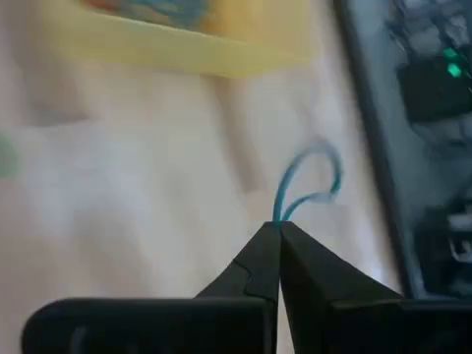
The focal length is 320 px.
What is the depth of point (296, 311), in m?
0.082
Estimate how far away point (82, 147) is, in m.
0.192
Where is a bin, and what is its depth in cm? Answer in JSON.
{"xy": [198, 39], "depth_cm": 19.5}
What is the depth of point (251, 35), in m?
0.296
